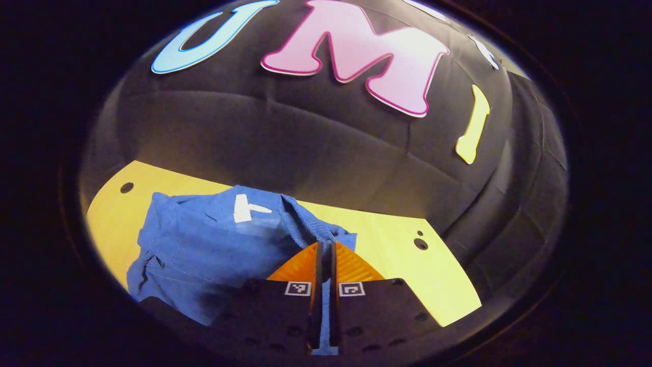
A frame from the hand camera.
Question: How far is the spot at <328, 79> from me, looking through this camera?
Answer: 21.3cm

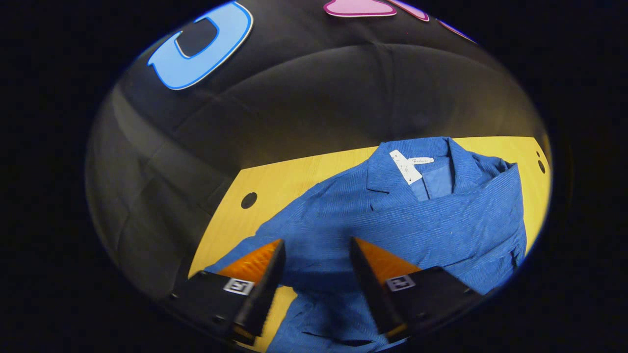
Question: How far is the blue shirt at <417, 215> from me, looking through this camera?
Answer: 17.9cm

